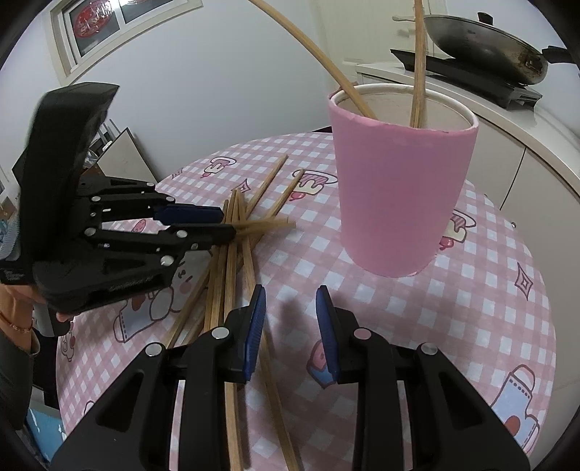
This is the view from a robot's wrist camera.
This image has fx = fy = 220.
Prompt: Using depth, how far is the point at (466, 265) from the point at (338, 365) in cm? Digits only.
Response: 13.9

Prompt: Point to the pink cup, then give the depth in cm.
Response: (398, 188), 8.9 cm

